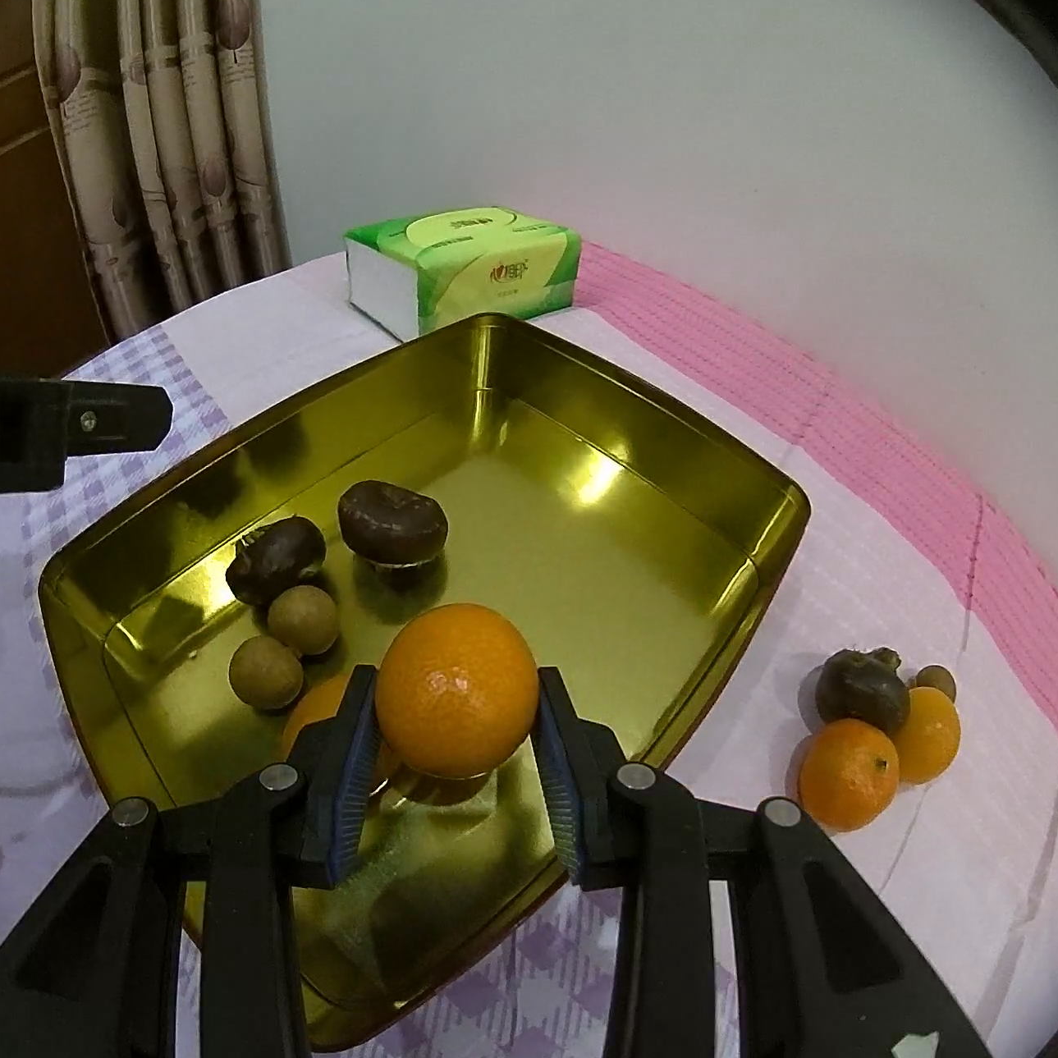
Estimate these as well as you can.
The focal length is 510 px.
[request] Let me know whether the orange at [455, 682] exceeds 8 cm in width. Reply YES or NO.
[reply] NO
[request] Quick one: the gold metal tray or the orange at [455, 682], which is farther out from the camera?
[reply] The gold metal tray
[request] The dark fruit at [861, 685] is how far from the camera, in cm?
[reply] 13.2 cm
